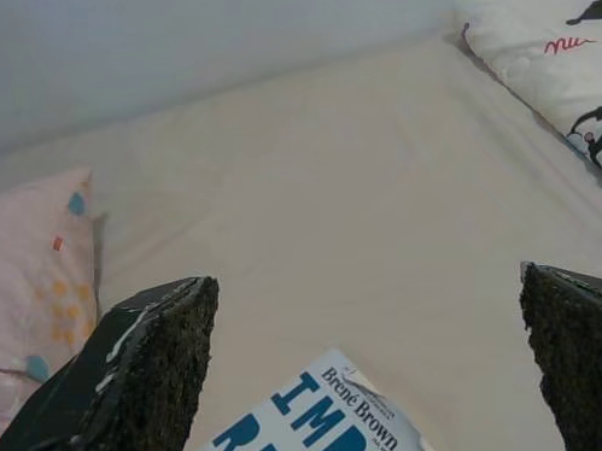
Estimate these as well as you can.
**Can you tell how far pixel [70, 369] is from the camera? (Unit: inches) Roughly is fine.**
3 in

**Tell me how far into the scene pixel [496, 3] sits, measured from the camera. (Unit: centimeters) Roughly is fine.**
81 cm

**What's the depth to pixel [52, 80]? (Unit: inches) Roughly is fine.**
36 in

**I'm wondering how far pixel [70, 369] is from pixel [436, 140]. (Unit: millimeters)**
663 mm

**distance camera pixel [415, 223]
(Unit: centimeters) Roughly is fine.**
56 cm

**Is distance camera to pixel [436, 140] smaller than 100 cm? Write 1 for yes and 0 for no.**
1

